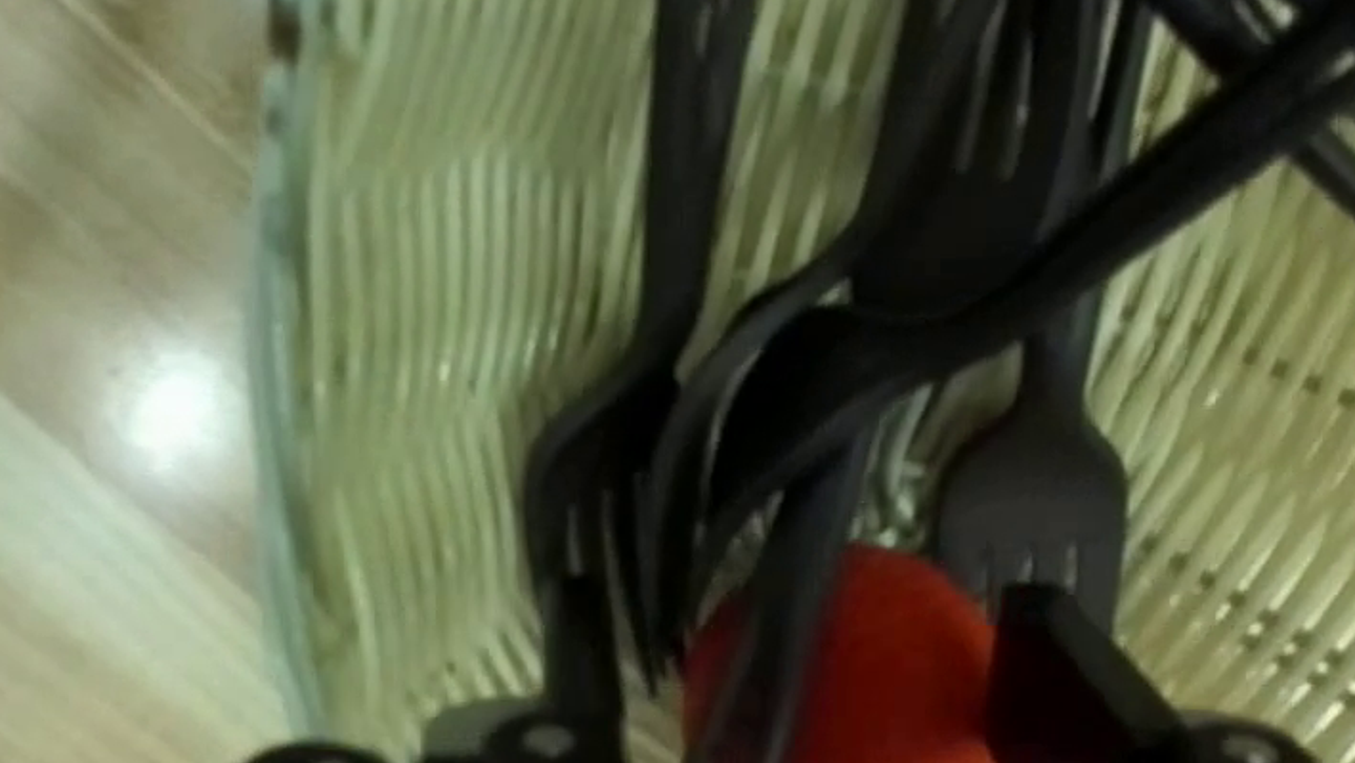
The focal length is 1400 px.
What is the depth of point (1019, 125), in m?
0.175
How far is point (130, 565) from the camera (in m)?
0.224
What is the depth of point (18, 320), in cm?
20.6
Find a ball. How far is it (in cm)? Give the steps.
Position in the image: (893, 729)
Edge pixels: (803, 706), (988, 754)
Size in pixels = √((988 − 803)² + (754 − 706)²) = 191 px
Real size ≈ 2.2 cm
Depth = focal length × real size / size in pixels = 1400 × 2.2 / 191 = 16.1 cm
